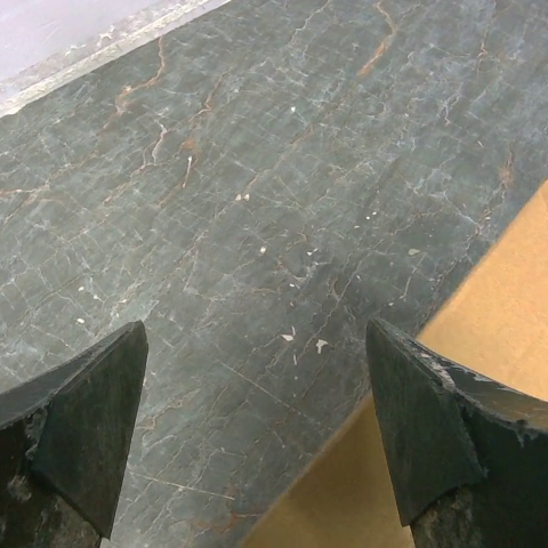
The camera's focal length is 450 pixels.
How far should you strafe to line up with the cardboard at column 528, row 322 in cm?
10.2 centimetres right
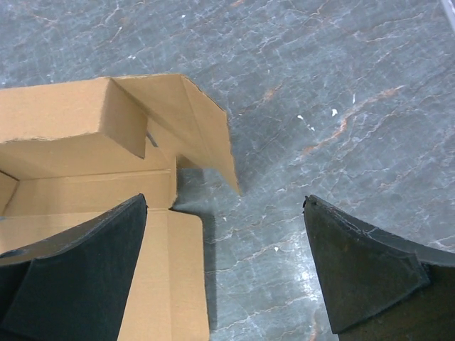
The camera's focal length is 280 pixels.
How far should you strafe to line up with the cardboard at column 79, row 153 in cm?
18.2 centimetres left
